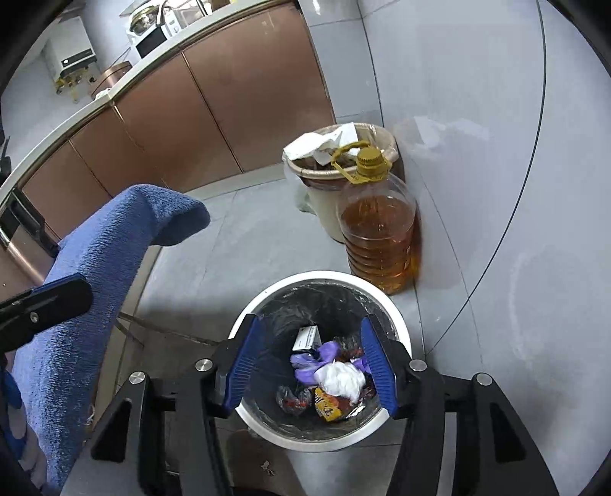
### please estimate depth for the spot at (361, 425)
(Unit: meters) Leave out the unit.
0.203

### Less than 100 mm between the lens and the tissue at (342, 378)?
no

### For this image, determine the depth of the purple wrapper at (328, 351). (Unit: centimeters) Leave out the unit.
37.8

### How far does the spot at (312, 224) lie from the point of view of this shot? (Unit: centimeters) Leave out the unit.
78.6

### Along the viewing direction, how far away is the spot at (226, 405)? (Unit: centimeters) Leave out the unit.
6.3

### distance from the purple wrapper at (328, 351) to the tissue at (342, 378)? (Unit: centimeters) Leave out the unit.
6.4

